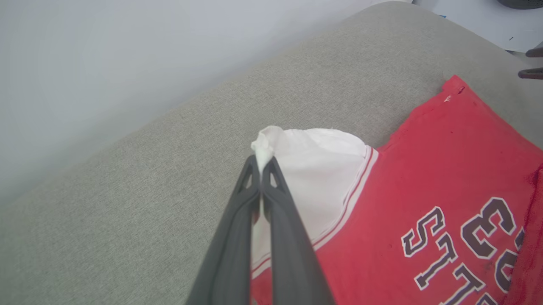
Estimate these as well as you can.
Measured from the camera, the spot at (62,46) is 29 cm away.
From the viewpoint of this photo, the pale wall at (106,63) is 35 cm away.
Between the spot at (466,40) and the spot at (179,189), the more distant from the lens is the spot at (466,40).
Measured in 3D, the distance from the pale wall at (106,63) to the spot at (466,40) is 70 cm.
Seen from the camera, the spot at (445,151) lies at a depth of 27 cm.
